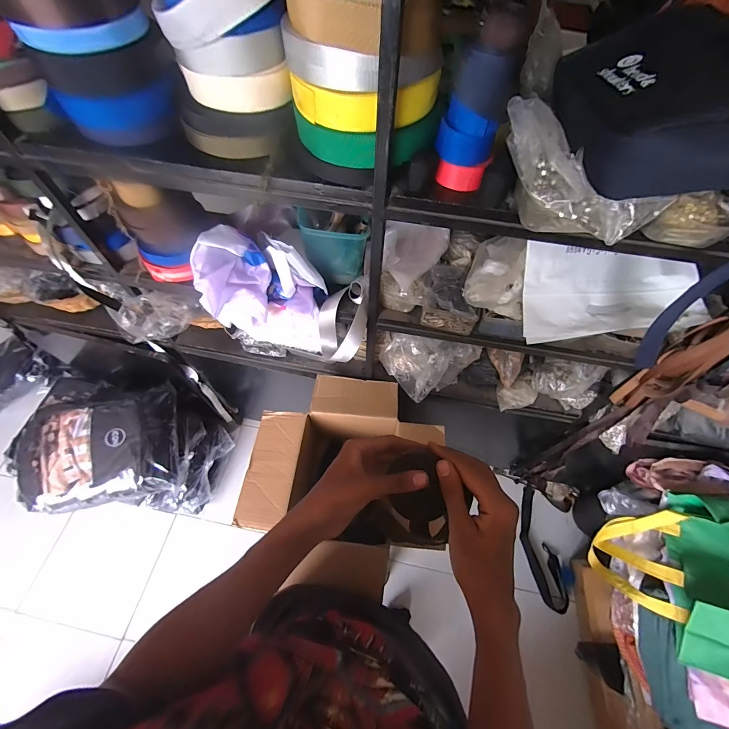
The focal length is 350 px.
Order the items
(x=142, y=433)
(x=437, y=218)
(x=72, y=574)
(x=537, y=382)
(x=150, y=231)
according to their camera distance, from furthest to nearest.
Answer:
(x=72, y=574), (x=142, y=433), (x=537, y=382), (x=150, y=231), (x=437, y=218)

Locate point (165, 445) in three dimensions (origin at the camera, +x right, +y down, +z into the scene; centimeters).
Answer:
(-62.3, 25.4, 109.0)

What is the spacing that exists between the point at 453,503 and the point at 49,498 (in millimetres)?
1134

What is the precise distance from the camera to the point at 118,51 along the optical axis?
0.45m

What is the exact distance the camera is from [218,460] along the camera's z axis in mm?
1343

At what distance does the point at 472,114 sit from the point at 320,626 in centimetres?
64.8

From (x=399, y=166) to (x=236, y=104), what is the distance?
0.24 metres

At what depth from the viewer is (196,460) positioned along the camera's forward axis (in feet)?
3.96

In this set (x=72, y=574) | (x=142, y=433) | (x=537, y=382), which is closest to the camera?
(x=537, y=382)

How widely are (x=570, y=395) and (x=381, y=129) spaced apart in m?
0.73

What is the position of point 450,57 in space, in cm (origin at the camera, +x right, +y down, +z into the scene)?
(11.0, -39.4, 44.7)

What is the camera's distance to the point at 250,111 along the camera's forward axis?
0.48 meters

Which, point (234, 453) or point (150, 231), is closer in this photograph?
point (150, 231)

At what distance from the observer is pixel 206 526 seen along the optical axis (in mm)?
1331

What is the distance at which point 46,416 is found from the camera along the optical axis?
100.2 cm

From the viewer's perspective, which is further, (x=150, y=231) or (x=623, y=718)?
(x=623, y=718)

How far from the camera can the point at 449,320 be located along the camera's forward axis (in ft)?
2.19

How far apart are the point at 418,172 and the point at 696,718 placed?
1.20 metres

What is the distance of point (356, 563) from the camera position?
2.358 ft

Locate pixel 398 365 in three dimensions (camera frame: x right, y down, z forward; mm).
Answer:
(85, 2, 883)

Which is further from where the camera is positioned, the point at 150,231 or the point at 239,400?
the point at 239,400

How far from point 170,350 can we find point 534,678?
5.350ft

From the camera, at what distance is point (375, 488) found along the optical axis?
32.9 cm
